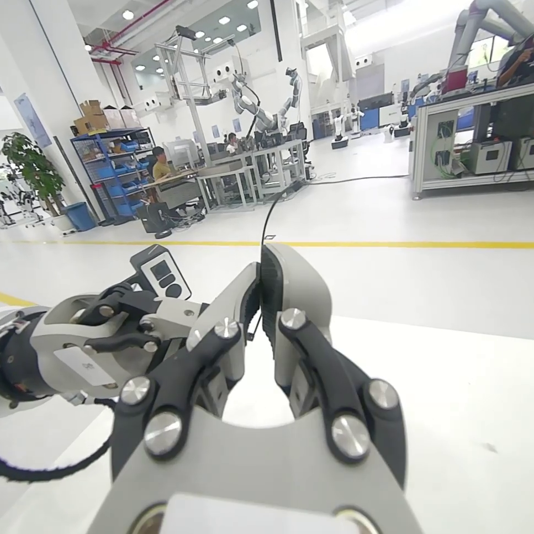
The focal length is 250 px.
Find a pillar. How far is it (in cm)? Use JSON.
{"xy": [25, 32], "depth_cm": 363.8}
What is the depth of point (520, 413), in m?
0.29
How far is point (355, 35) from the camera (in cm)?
512.8
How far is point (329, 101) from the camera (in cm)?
555.3
